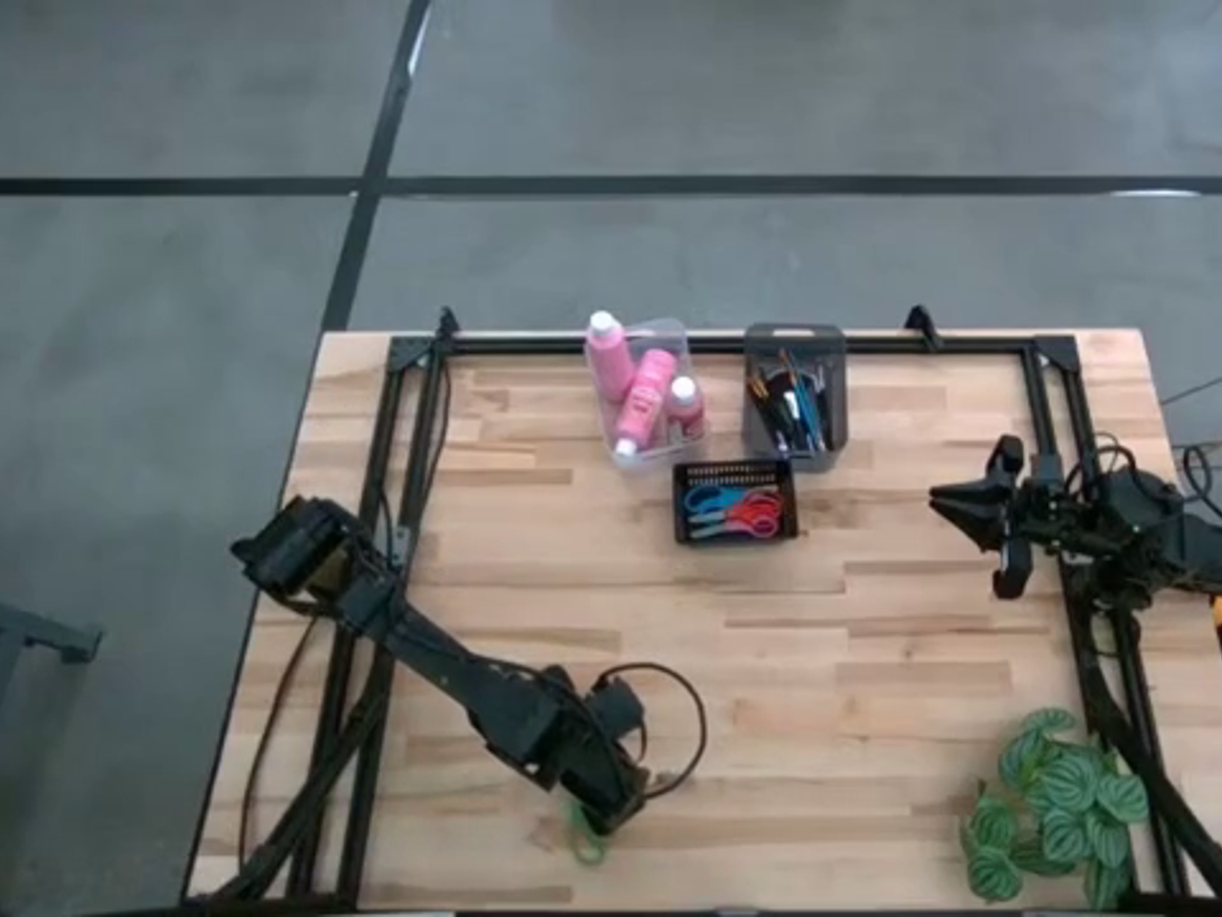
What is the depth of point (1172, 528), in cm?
84.9
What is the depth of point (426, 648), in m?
0.67
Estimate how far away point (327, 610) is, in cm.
64.1
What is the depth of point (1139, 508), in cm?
77.7
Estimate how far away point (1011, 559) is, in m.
0.80
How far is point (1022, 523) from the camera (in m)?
0.85
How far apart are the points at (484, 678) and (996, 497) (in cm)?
56.4
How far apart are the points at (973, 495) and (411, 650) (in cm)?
58.9
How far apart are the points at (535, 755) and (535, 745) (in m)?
0.01
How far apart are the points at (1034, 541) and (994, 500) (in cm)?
6.2
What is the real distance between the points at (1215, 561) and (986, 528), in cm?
23.2
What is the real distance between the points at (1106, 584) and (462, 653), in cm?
69.5
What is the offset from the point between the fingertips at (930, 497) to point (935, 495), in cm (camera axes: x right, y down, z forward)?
0.7, -0.3, 0.6
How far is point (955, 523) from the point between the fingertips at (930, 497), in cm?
3.8
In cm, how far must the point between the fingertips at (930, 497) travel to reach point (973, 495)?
4.8
